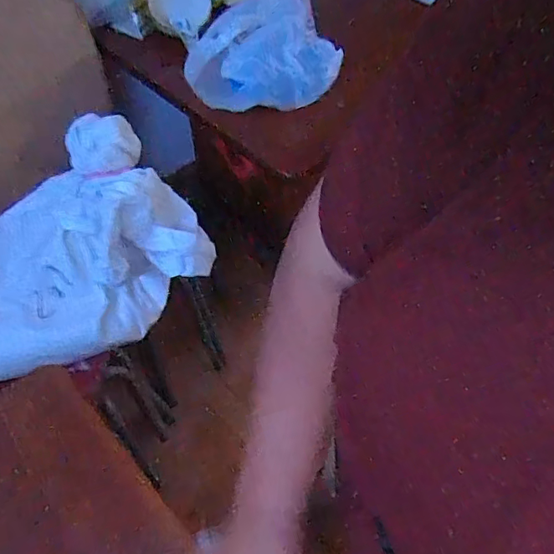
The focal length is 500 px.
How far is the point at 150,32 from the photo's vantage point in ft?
3.521

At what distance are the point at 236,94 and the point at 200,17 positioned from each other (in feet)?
1.265

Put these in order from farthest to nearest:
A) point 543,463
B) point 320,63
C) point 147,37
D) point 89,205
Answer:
point 147,37, point 320,63, point 89,205, point 543,463

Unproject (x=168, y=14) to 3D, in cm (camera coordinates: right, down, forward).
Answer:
(-23.0, -55.7, 105.6)

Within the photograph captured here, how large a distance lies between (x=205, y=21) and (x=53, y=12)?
415 millimetres

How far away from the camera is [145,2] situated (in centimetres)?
99.3

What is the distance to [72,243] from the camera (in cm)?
73.5

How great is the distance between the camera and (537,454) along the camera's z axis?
34.2 cm

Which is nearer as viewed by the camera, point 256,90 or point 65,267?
point 65,267

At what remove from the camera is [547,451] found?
0.341m

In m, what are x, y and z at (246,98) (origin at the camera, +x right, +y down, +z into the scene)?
(-0.055, -0.319, 0.890)

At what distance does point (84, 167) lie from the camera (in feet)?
2.380

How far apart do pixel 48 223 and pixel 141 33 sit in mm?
565

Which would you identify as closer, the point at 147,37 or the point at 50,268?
the point at 50,268

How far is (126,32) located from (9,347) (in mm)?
711

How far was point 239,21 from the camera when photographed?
844 millimetres

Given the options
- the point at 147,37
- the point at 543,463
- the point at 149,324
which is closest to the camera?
the point at 543,463

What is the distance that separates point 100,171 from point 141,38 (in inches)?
20.28

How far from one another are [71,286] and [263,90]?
1.544 feet

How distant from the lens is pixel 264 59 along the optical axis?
870 mm

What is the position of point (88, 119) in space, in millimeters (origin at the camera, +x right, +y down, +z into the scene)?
(-268, -224, 706)

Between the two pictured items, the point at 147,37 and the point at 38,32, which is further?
the point at 147,37

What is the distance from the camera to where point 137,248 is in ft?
2.263
